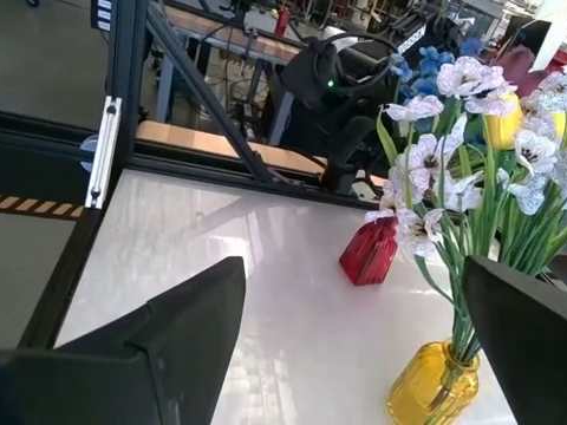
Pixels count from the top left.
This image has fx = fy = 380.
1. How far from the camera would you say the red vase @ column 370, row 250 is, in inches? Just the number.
20.0
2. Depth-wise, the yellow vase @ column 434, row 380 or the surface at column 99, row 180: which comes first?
yellow vase @ column 434, row 380
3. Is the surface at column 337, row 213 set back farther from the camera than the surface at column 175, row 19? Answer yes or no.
No.
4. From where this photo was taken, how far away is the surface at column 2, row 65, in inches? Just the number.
96.7
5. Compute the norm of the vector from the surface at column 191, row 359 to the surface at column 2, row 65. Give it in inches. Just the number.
120.2
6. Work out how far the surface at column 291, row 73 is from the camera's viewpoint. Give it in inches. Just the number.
18.0
